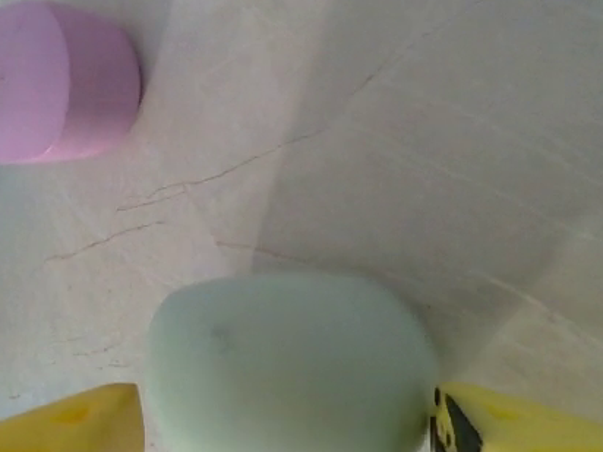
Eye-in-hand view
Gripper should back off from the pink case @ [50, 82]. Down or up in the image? down
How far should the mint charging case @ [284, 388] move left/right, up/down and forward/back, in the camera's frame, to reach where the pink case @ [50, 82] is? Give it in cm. left: 5.4; up: 5.7; forward: 4.2
